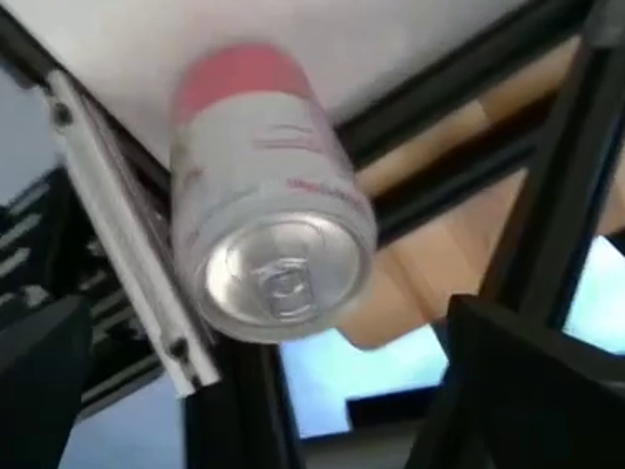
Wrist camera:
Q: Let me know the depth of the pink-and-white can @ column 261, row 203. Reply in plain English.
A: The camera sees the pink-and-white can @ column 261, row 203 at a depth of 17.1 cm.
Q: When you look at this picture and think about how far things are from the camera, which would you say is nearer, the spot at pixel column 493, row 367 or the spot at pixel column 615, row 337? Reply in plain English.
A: Between the spot at pixel column 493, row 367 and the spot at pixel column 615, row 337, the lens is nearest to the spot at pixel column 493, row 367.
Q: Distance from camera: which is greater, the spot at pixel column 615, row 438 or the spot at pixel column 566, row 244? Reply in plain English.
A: Measured from the camera, the farther of the spot at pixel column 615, row 438 and the spot at pixel column 566, row 244 is the spot at pixel column 566, row 244.
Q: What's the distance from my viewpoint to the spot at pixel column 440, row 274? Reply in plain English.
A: The distance between the camera and the spot at pixel column 440, row 274 comes out to 36.2 cm.
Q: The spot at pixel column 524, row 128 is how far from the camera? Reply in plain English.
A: Along the camera's viewing axis, the spot at pixel column 524, row 128 is 29.6 cm out.
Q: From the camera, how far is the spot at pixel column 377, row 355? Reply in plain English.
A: Relative to the camera, the spot at pixel column 377, row 355 sits at a depth of 42.6 cm.
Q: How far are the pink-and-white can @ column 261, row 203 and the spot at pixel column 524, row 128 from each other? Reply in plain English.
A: The vector from the pink-and-white can @ column 261, row 203 to the spot at pixel column 524, row 128 has a length of 18.1 cm.
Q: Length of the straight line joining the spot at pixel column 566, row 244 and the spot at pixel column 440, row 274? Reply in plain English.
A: Measured point to point, the spot at pixel column 566, row 244 and the spot at pixel column 440, row 274 are 19.0 cm apart.
